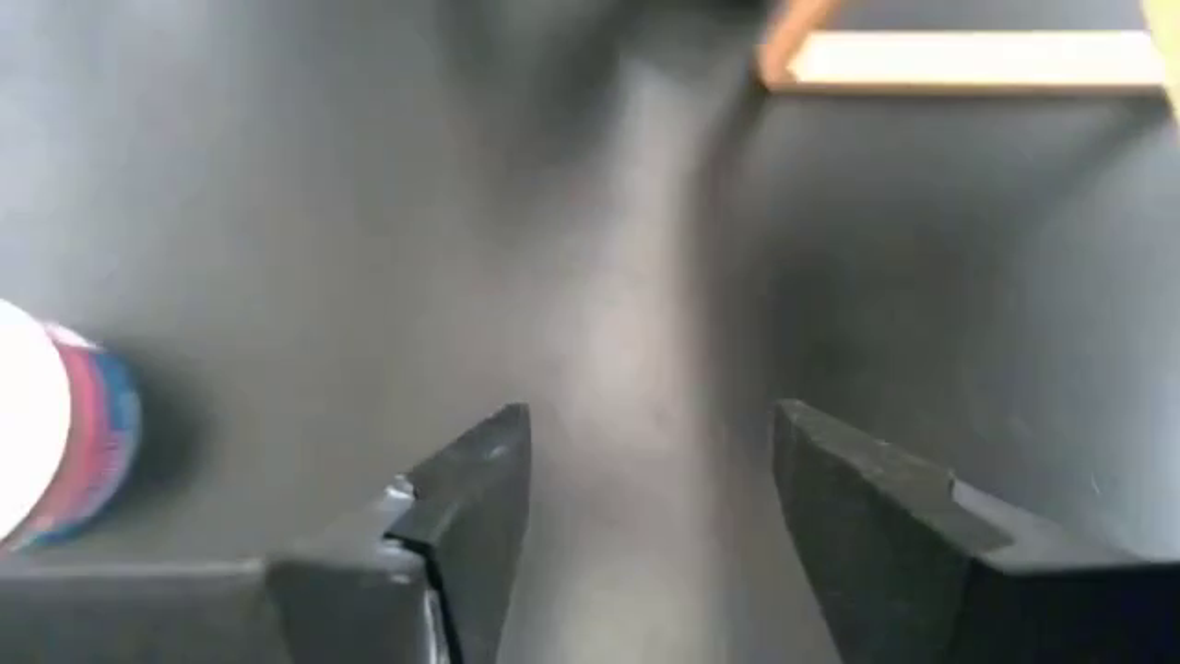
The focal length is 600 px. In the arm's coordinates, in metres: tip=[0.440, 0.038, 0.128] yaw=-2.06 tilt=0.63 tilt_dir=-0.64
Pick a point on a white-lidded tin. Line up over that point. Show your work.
White-lidded tin: pixel (54, 452)
Spot straight below the gripper: (580, 467)
Offset right in the picture: about -0.155 m
Offset up in the picture: about 0.000 m
Picture right, in the arm's axes = (cos(yaw), sin(yaw)) = (cos(-2.06), sin(-2.06)) = (-0.470, -0.883)
Picture up, in the arm's axes = (-sin(yaw), cos(yaw)) = (0.883, -0.470)
Move = offset right * picture right + offset up * picture up = -0.155 * (-0.470, -0.883) + 0.000 * (0.883, -0.470) = (0.073, 0.137) m
Goal = tip + move = (0.440, 0.038) + (0.073, 0.137) = (0.513, 0.175) m
Length of the move = sqrt(0.073^2 + 0.137^2) = 0.155 m
Lined up before the move (within 0.02 m)? 0.155 >= 0.02, so no
